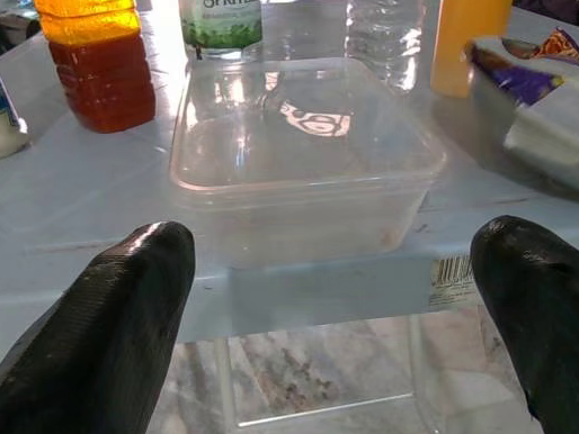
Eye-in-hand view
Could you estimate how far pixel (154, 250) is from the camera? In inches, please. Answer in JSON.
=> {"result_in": 3.3}
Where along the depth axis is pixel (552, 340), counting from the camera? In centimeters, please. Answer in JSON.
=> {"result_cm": 7.0}
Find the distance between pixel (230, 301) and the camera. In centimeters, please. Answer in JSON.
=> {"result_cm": 21.4}
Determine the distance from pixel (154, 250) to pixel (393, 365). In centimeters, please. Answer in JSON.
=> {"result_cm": 103.5}
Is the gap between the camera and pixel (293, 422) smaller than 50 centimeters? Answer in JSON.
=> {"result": false}
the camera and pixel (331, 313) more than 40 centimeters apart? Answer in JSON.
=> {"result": false}
